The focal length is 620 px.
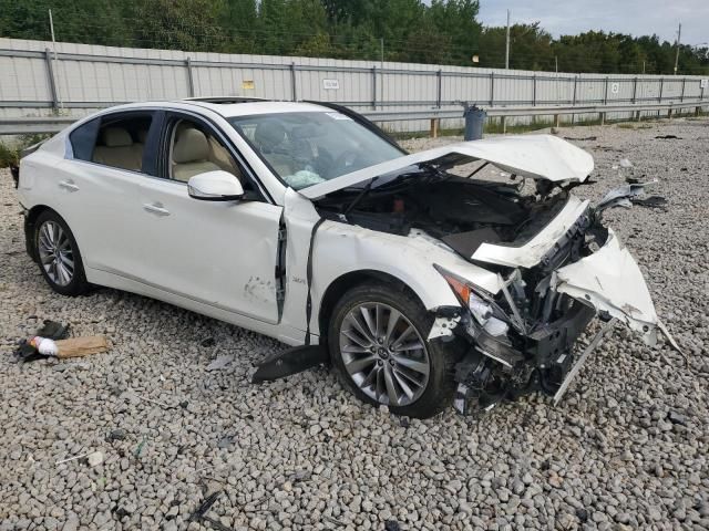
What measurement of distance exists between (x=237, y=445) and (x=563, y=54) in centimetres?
6091

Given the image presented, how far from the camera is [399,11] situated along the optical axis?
6225cm

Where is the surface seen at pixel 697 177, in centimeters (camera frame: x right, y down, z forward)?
(627, -161, 1127)

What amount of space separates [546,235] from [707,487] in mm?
1423

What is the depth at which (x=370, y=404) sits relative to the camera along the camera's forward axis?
11.3 feet

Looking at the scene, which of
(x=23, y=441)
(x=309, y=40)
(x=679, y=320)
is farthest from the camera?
(x=309, y=40)

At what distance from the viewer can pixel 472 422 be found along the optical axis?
3305 millimetres

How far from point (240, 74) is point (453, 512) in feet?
61.7

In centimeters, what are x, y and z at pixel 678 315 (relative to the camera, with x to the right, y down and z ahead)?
(248, 39, 472)

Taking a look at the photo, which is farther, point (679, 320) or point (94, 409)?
point (679, 320)

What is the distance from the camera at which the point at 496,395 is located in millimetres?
3137

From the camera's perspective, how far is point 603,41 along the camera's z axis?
68.6 m

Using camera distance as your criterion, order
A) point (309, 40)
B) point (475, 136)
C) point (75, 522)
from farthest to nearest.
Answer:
point (309, 40) → point (475, 136) → point (75, 522)

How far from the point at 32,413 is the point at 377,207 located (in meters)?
2.34

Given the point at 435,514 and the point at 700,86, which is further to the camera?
the point at 700,86

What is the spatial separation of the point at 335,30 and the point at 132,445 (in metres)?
57.3

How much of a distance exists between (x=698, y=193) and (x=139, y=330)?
8.83m

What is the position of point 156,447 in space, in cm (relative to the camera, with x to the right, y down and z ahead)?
(-102, 94, 319)

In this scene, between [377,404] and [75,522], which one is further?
[377,404]

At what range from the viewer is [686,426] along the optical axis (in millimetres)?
3256

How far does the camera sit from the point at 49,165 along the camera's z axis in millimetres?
5090

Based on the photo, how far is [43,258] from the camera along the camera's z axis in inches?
209

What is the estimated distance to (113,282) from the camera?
4.74 metres
